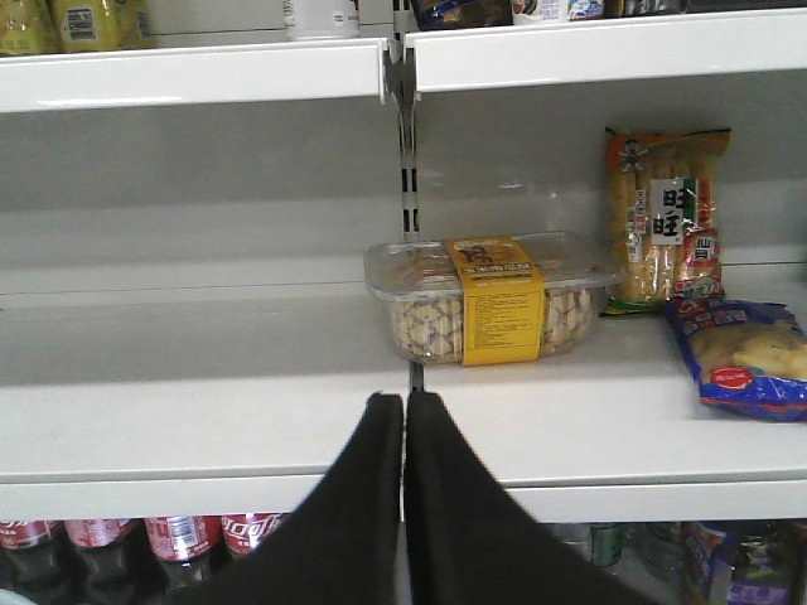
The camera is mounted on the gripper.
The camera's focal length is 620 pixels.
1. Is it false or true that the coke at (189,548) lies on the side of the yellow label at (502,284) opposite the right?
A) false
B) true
B
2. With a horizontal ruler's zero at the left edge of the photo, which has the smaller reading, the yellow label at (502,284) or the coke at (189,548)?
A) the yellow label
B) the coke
B
